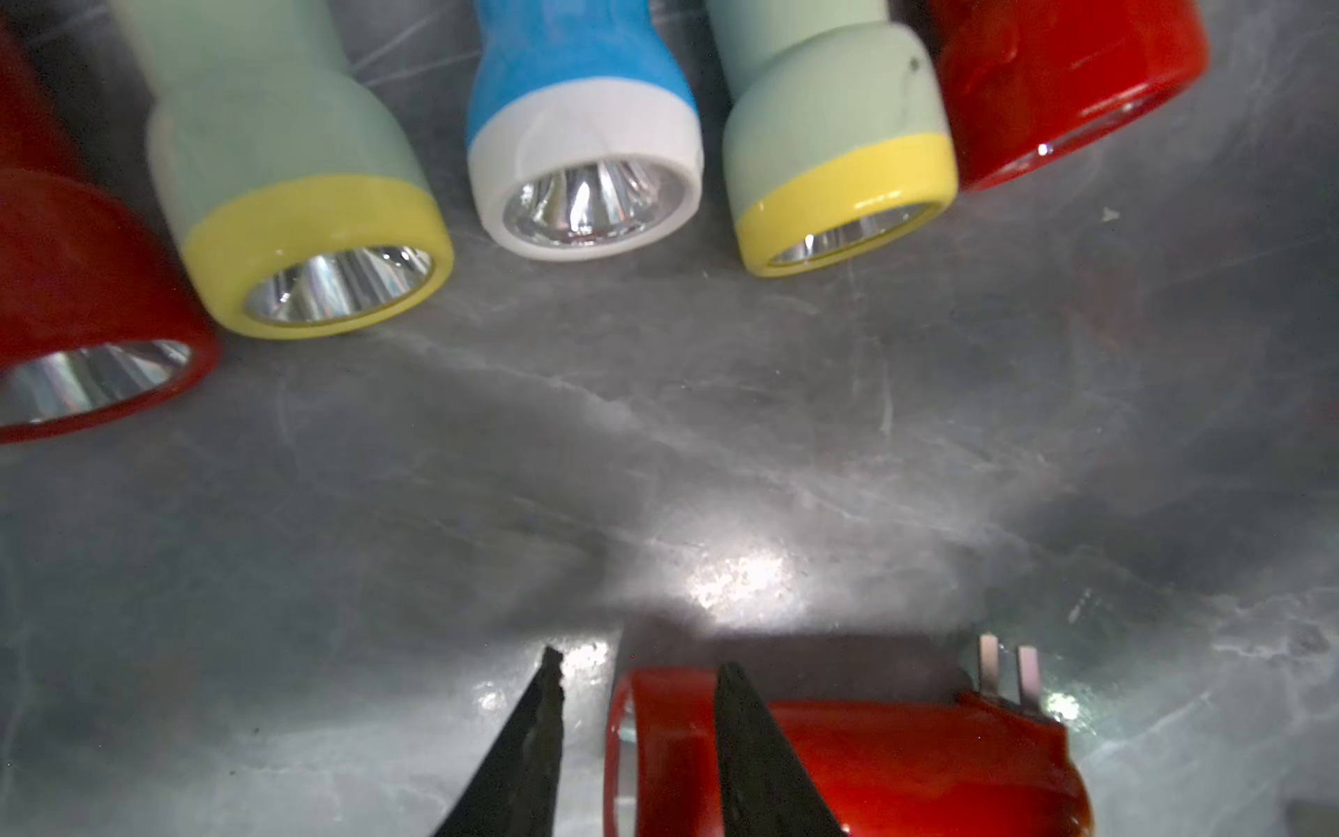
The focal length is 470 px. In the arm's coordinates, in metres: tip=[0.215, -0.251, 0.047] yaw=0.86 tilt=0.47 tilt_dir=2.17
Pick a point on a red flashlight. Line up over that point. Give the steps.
Red flashlight: at (1053, 71)
Going straight down, the gripper lands at: (632, 612)
Gap right in the image: about 0.089 m
Gap up in the image: about 0.122 m
Image right, in the arm's axes = (cos(yaw), sin(yaw)) = (cos(0.86), sin(0.86)) = (0.652, 0.758)
Image up, in the arm's axes = (-sin(yaw), cos(yaw)) = (-0.758, 0.652)
Move = gap right * image right + gap up * image up = 0.089 * (0.652, 0.758) + 0.122 * (-0.758, 0.652) = (-0.034, 0.147) m
Goal = tip + move = (0.215, -0.251) + (-0.034, 0.147) = (0.181, -0.104) m
Distance to move = sqrt((-0.034)^2 + 0.147^2) = 0.151 m
Already lined up (within 0.02 m)? 0.151 >= 0.02, so no
